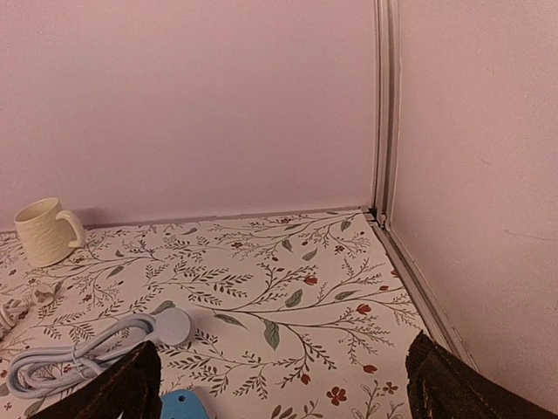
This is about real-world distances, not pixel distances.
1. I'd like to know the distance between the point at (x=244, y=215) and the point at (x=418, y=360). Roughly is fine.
45 cm
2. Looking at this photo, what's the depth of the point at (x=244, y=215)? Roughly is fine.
52 cm
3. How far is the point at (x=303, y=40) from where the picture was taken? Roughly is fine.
40 cm
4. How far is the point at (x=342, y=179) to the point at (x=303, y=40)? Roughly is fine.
24 cm
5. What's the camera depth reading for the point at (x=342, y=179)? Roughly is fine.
50 cm
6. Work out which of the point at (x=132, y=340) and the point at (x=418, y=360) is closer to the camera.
the point at (x=418, y=360)
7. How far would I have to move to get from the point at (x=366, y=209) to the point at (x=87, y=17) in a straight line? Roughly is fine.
60 cm
